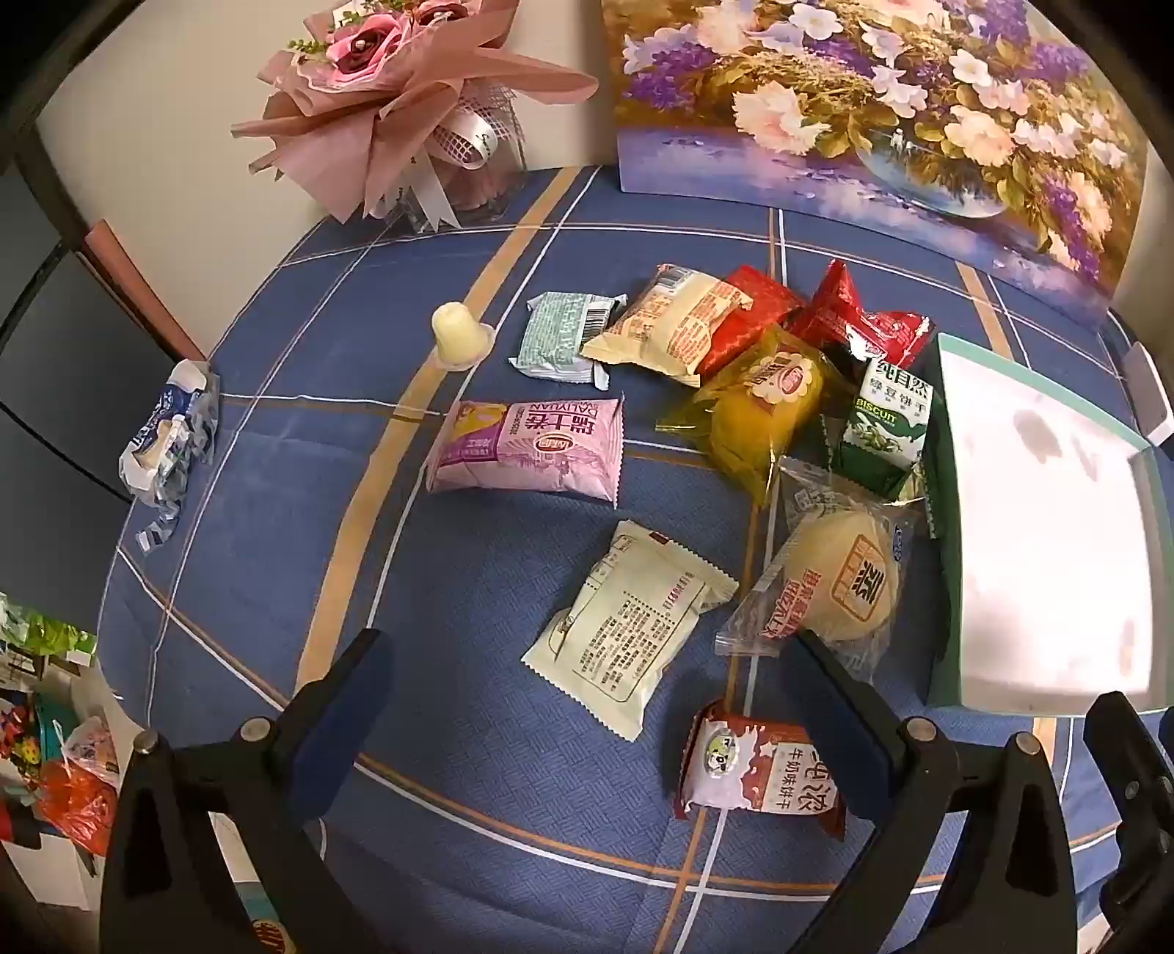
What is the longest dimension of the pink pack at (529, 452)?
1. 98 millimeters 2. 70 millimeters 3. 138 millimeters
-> 1.
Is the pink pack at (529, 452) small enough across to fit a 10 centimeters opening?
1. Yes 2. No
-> 1.
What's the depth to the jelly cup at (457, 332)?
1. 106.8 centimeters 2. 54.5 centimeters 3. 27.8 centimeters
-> 3.
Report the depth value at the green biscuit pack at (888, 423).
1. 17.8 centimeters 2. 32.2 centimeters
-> 1.
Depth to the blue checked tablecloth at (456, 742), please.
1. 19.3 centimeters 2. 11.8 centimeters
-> 1.
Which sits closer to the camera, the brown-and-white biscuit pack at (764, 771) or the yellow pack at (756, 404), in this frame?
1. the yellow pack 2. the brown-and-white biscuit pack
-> 2.
